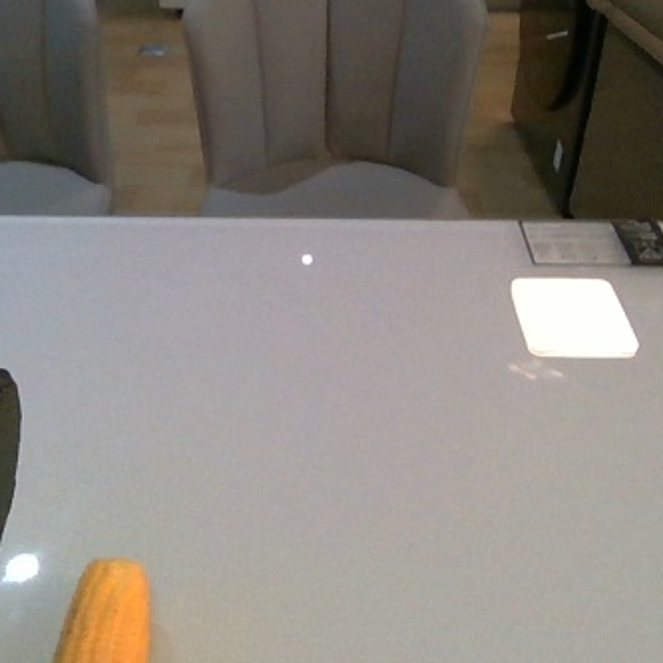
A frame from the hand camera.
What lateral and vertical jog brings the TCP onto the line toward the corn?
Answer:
Go 89 mm to the left and 281 mm down.
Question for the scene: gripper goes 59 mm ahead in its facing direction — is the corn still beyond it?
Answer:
yes
